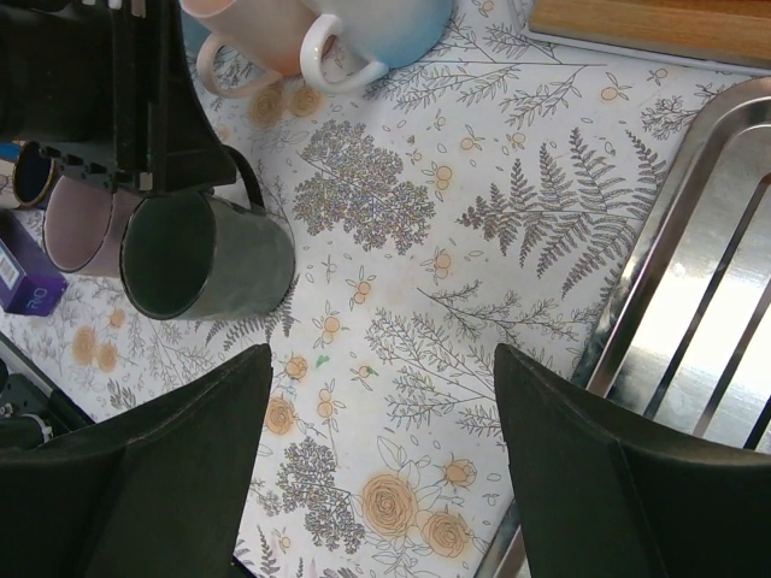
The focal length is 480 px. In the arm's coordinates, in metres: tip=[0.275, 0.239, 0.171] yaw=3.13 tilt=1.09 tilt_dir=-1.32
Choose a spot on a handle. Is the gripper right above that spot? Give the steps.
Handle: at (328, 27)
Spot straight below the gripper: (501, 362)
Offset right in the picture: about -0.074 m
Offset up in the picture: about 0.196 m
Picture right, in the arm's axes = (cos(yaw), sin(yaw)) = (cos(3.13), sin(3.13)) = (-1.000, 0.012)
Picture up, in the arm's axes = (-sin(yaw), cos(yaw)) = (-0.012, -1.000)
Move = offset right * picture right + offset up * picture up = -0.074 * (-1.000, 0.012) + 0.196 * (-0.012, -1.000) = (0.072, -0.197) m
Goal = tip + move = (0.275, 0.239) + (0.072, -0.197) = (0.347, 0.042) m
Distance to move = sqrt(0.072^2 + (-0.197)^2) = 0.210 m
Lined up (within 0.02 m)? 0.210 >= 0.02, so no
